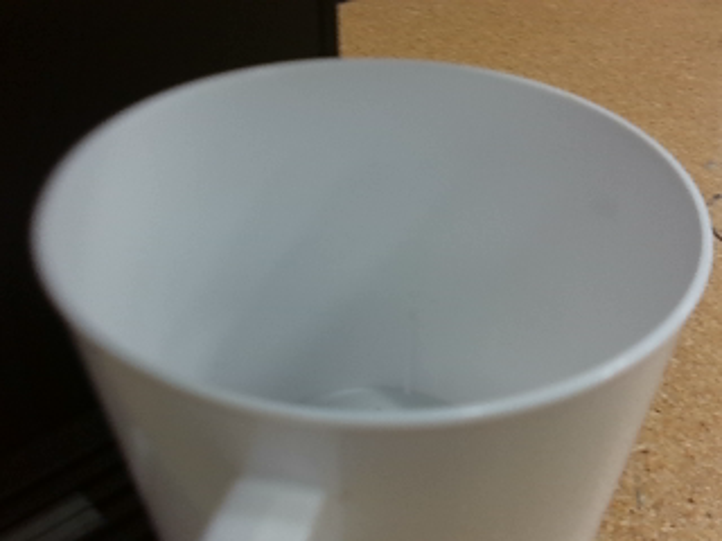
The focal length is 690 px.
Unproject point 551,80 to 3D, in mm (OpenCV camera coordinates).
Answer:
(102, -108, 395)

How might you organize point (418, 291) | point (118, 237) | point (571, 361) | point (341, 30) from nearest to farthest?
point (118, 237) < point (571, 361) < point (418, 291) < point (341, 30)

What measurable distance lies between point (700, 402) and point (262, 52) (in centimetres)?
15.9

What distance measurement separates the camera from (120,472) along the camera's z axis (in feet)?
0.482

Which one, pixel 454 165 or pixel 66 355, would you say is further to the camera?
pixel 66 355

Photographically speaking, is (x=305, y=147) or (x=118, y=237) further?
(x=305, y=147)

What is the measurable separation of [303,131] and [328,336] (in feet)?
0.144

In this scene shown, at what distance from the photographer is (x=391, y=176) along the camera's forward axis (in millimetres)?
116

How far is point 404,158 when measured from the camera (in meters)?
0.113

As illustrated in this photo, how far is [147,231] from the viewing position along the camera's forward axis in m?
0.094

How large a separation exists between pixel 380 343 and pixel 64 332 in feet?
0.209

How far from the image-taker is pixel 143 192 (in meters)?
0.092

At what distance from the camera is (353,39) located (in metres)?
0.439

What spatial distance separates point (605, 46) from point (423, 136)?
1.242 ft

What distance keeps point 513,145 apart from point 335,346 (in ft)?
0.179

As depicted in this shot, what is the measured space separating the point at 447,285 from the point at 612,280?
35 mm

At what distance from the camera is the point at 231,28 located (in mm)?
130

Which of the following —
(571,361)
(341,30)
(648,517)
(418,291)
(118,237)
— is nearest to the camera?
(118,237)

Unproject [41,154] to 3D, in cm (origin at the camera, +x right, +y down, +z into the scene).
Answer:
(-5.6, -2.0, 11.9)

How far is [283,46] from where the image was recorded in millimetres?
139

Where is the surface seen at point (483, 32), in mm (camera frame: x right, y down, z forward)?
(73, -155, 455)

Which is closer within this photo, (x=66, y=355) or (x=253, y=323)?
(x=253, y=323)

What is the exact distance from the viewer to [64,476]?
0.479 ft
